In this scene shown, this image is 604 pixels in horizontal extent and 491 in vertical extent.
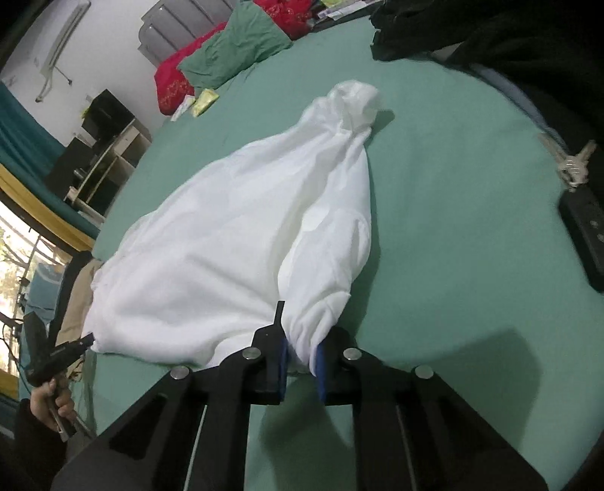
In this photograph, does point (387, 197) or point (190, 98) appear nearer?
point (387, 197)

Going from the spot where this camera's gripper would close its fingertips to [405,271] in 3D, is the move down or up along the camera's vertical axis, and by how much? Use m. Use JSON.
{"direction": "up", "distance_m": 0.025}

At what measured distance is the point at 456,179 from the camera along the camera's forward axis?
0.385 feet

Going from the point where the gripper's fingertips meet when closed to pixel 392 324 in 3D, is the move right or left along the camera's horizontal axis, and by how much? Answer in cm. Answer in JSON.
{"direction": "right", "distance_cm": 4.4}

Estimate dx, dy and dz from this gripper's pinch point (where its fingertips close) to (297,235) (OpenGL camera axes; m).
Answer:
(-0.003, 0.046, -0.021)

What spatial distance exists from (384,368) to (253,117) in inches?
15.06

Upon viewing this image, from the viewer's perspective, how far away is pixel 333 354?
8.2 cm

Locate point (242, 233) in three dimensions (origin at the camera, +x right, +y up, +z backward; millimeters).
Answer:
(-43, 12, -166)

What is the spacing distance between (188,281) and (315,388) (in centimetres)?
11.6

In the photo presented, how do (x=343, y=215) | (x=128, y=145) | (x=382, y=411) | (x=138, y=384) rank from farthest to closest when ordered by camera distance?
(x=128, y=145) → (x=138, y=384) → (x=343, y=215) → (x=382, y=411)

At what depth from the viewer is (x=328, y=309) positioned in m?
0.10

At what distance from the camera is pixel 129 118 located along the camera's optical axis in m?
1.28

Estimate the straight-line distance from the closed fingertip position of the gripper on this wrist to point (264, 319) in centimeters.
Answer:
2.3

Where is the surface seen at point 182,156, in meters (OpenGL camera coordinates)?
(-0.263, 0.209, -0.439)

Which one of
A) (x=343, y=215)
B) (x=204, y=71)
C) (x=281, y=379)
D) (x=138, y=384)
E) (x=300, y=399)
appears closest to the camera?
(x=281, y=379)

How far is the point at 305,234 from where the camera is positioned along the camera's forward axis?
5.70 inches

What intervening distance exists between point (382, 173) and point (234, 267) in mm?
121

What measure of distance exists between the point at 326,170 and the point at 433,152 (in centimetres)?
8.1

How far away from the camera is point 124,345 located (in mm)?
172

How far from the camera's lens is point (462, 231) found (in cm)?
10.3

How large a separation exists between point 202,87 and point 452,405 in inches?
52.38

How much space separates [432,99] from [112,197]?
2205mm

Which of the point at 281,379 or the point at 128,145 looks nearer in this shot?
the point at 281,379

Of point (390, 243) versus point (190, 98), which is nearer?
point (390, 243)

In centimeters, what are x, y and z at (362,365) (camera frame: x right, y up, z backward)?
(2.2, -4.1, -7.3)

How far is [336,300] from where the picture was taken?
10.2cm

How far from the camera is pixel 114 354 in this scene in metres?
0.23
